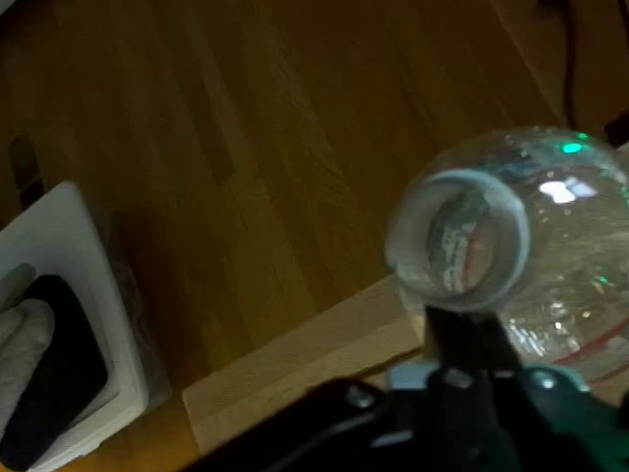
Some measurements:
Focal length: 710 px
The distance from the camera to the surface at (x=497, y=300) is 6.5 in.
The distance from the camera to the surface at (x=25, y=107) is 75.7 in.
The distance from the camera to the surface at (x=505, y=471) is 3.6 in.
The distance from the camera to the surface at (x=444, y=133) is 51.8 in.
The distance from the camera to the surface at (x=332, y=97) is 57.3 in.
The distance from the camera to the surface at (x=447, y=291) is 6.8 in.
